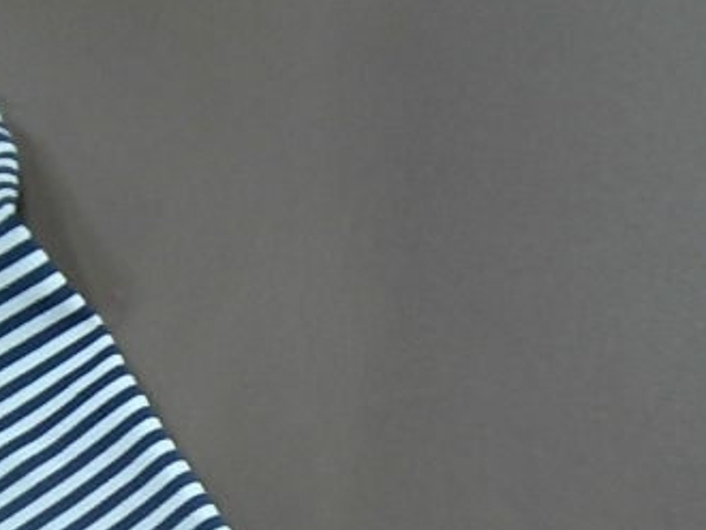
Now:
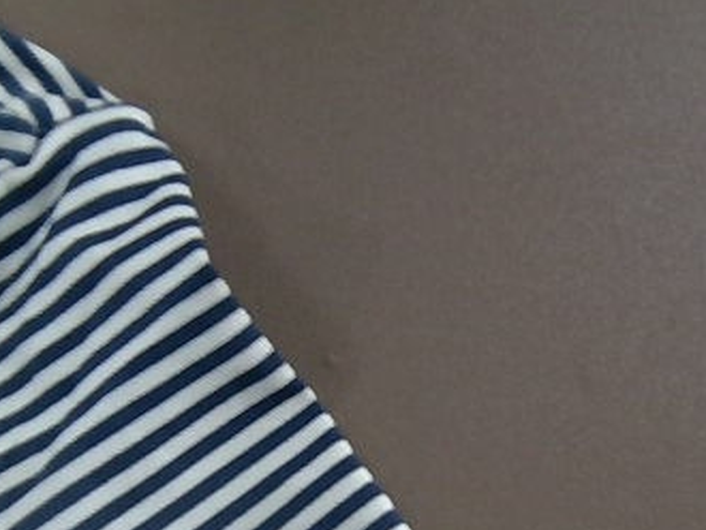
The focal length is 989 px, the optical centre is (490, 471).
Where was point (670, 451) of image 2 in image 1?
[361, 369]
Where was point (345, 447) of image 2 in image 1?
[118, 358]
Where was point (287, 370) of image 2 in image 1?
[78, 299]
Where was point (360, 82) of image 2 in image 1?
[160, 86]
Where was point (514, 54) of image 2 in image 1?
[276, 66]
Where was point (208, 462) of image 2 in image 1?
[13, 365]
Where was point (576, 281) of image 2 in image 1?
[304, 238]
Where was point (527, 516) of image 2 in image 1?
[248, 414]
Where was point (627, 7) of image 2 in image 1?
[364, 32]
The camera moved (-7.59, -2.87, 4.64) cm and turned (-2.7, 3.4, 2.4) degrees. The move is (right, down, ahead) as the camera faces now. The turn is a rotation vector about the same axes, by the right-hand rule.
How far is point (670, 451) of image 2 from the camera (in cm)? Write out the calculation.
In image 1: (361, 369)
Lens distortion: small
With the camera's turn undone = (361, 369) rotated by (2.7, -3.4, -2.4) degrees = (295, 327)
Parallax in x = 295 - 670 = -375 px
Pixels from centre = 295 - 490 = -195 px
Depth = (focal length × move right - pixels from centre × move ahead) / parallax = (989 × (-7.59) - (-195) × 4.64) / (-375) = (-7506.51 - (-904.8)) / (-375) = -6601.71 / (-375) = 17.6 cm
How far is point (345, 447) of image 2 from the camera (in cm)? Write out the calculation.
In image 1: (118, 358)
Lens distortion: small
With the camera's turn undone = (118, 358) rotated by (2.7, -3.4, -2.4) degrees = (41, 325)
Parallax in x = 41 - 345 = -304 px
Pixels from centre = 41 - 490 = -449 px
Depth = (focal length × move right - pixels from centre × move ahead) / parallax = (989 × (-7.59) - (-449) × 4.64) / (-304) = (-7506.51 - (-2083.36)) / (-304) = -5423.15 / (-304) = 17.8 cm
